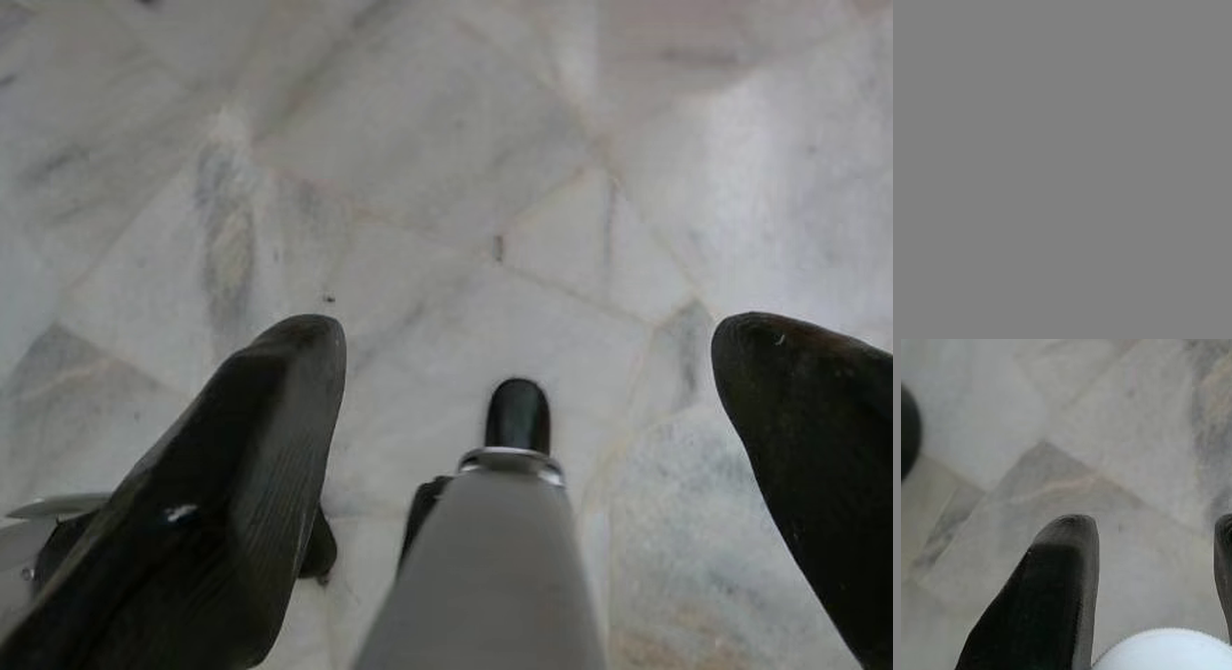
What's the depth of the spot at pixel (902, 408) in this frame? Reply in plain English. From the viewpoint of this photo, the spot at pixel (902, 408) is 0.83 m away.
What's the depth of the spot at pixel (1223, 378) in this frame? Reply in plain English. From the viewpoint of this photo, the spot at pixel (1223, 378) is 0.67 m away.
What's the depth of the spot at pixel (1153, 390) in this frame? Reply in plain English. From the viewpoint of this photo, the spot at pixel (1153, 390) is 0.70 m away.
What's the depth of the spot at pixel (1139, 555) in this frame? Reply in plain English. From the viewpoint of this photo, the spot at pixel (1139, 555) is 0.69 m away.
What's the depth of the spot at pixel (1131, 415) in this frame? Reply in plain English. From the viewpoint of this photo, the spot at pixel (1131, 415) is 0.71 m away.
What's the depth of the spot at pixel (941, 546) in this frame? Reply in plain English. From the viewpoint of this photo, the spot at pixel (941, 546) is 0.84 m away.
The spot at pixel (1011, 482) from the spot at pixel (1139, 555), distance? Reply in plain English. The 3D distance between the spot at pixel (1011, 482) and the spot at pixel (1139, 555) comes to 0.25 m.
